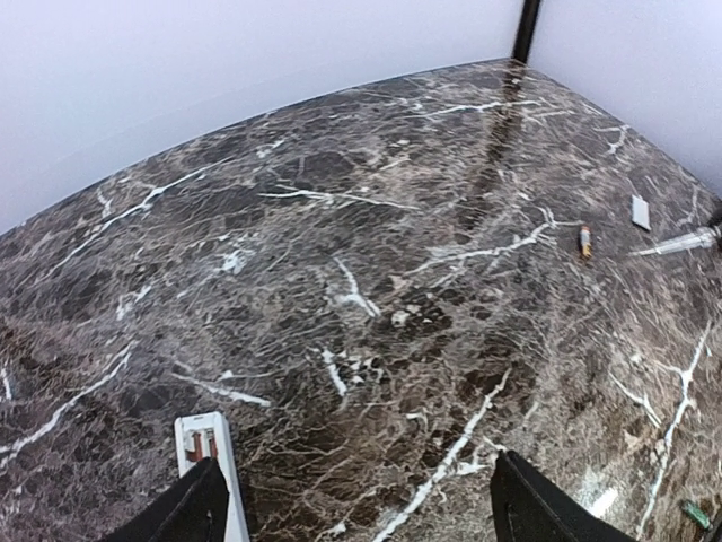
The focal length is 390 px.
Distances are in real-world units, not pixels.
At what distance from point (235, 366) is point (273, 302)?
65 millimetres

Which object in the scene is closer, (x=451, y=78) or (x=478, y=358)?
(x=478, y=358)

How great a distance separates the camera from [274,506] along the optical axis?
220 millimetres

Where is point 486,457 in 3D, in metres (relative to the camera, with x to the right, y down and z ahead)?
(0.095, 0.130, 0.239)

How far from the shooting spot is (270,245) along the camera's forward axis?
14.17 inches

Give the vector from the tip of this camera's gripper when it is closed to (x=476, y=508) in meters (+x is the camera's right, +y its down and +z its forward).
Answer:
(0.081, 0.104, 0.125)

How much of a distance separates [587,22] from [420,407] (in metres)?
0.805

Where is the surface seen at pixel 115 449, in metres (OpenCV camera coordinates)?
(-0.179, 0.135, 0.235)

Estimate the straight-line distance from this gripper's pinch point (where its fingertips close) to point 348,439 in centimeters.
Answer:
17.0

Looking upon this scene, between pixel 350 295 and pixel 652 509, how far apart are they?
0.315 metres

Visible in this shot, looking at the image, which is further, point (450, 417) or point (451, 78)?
point (451, 78)

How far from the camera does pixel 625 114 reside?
60.5 centimetres

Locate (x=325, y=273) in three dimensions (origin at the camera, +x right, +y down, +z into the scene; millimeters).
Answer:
(-23, 1, 340)

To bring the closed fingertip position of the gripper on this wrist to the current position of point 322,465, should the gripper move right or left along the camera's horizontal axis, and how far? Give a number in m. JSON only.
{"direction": "left", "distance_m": 0.022}

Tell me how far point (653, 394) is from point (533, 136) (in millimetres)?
386

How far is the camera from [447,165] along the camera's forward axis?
43.9 centimetres

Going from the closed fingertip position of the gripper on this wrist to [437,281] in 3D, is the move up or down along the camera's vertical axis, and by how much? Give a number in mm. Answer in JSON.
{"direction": "up", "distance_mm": 46}

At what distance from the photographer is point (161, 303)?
318mm

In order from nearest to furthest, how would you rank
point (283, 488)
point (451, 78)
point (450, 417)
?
point (283, 488)
point (450, 417)
point (451, 78)

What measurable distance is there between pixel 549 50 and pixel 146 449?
38.29 inches

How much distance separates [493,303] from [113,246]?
1.260 ft

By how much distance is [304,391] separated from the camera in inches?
10.75

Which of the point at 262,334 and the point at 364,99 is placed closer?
the point at 262,334

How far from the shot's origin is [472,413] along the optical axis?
0.261 meters

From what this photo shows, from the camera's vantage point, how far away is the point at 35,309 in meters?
0.310

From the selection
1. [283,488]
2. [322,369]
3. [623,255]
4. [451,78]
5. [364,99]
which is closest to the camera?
[283,488]

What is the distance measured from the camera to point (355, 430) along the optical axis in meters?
0.255
